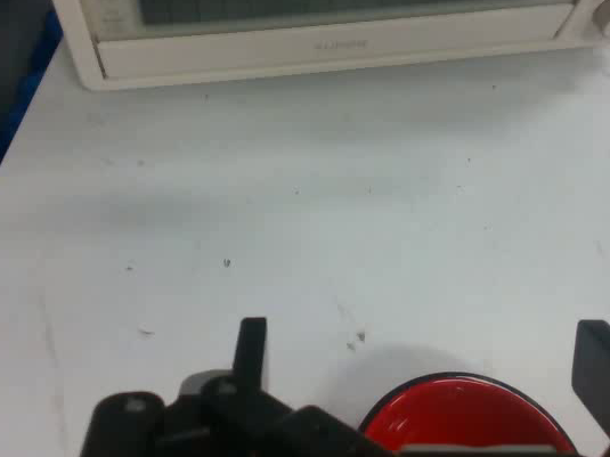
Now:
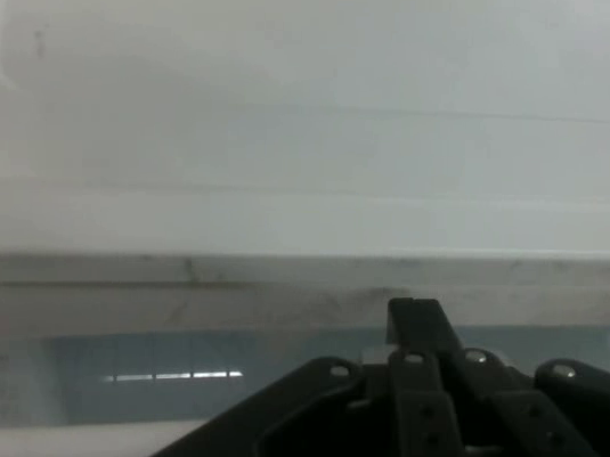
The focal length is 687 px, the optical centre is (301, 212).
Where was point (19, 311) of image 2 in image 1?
out of view
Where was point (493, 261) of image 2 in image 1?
out of view
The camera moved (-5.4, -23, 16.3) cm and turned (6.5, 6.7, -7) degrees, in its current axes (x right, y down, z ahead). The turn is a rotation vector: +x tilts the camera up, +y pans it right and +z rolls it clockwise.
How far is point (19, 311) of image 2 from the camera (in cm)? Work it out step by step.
Match in image 1: out of view, so can't triangulate
Depth by eye ≈ 19.5 cm
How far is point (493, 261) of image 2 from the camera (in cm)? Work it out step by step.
Match in image 1: out of view, so can't triangulate
Depth by eye ≈ 20.2 cm
